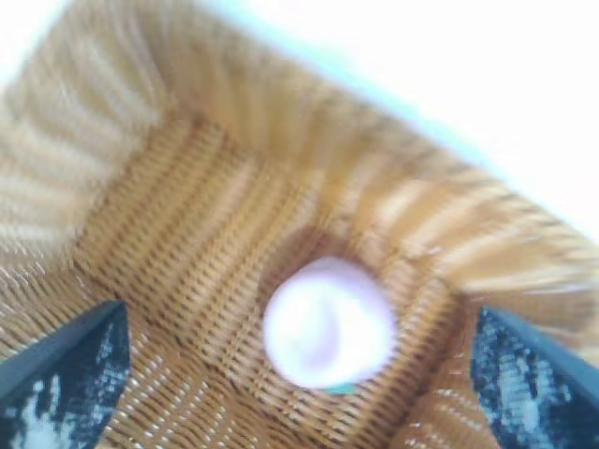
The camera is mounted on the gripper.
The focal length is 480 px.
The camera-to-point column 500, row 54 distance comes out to 26.8 cm.
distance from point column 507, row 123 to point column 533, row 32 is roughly 5.3 cm
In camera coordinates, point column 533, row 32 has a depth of 26.8 cm.
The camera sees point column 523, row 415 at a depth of 10.0 cm.
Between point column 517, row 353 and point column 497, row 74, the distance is 20.7 cm.
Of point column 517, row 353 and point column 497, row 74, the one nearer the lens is point column 517, row 353.
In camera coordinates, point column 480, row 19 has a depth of 27.0 cm.
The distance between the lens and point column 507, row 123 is 26.4 cm.
